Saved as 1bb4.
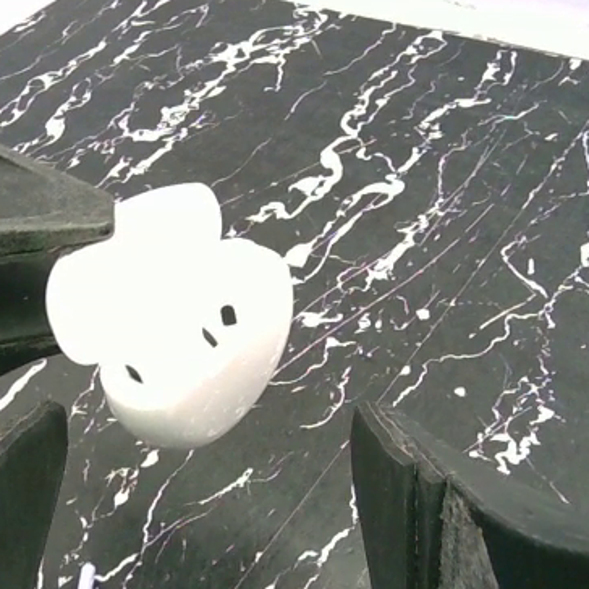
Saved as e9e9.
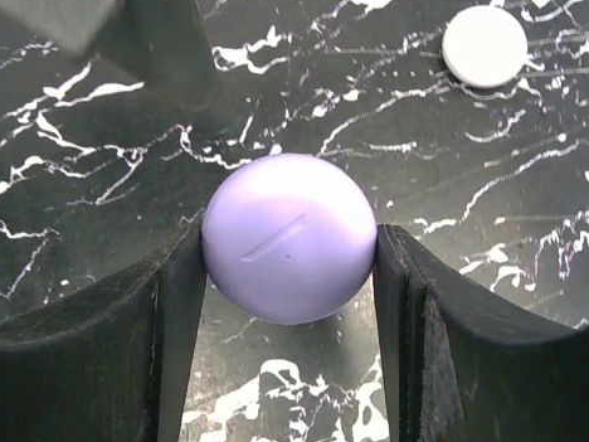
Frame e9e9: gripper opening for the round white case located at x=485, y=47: 5.1 cm
